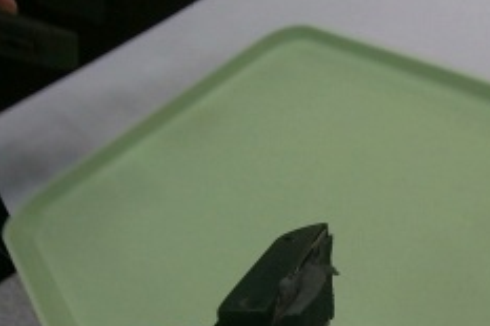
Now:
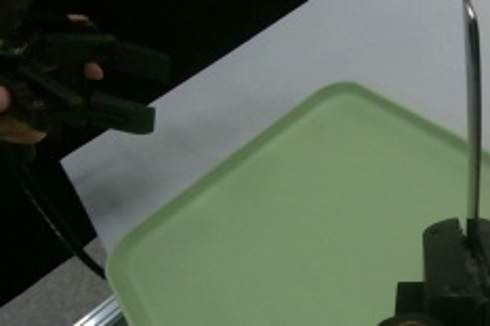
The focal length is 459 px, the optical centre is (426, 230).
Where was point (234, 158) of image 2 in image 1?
[172, 108]
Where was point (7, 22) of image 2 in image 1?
out of view
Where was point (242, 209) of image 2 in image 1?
[180, 158]
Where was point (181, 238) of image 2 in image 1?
[107, 195]
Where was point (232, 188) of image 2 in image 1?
[169, 139]
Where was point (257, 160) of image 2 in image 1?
[199, 110]
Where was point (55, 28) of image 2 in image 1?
out of view
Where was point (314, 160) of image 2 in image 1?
[263, 104]
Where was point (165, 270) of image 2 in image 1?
[85, 228]
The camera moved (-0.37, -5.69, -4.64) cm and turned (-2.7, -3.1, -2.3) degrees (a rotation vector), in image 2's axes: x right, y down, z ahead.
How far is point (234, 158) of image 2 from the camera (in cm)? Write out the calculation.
Same point in image 1: (172, 108)
Lens distortion: small
Without the rotation = (172, 108) rotated by (2.7, 3.1, 2.3) degrees = (206, 79)
Disparity in y = 79 - 158 = -79 px
Pixels from centre = 79 - 230 = -151 px
Depth = (focal length × move down - pixels from centre × move ahead) / disparity = (459 × (-5.69) - (-151) × (-4.64)) / (-79) = (-2611.71 - 700.64) / (-79) = -3312.35 / (-79) = 41.9 cm
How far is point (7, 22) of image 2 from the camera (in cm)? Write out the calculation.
Same point in image 1: out of view, so can't triangulate
Depth ≈ 32.5 cm
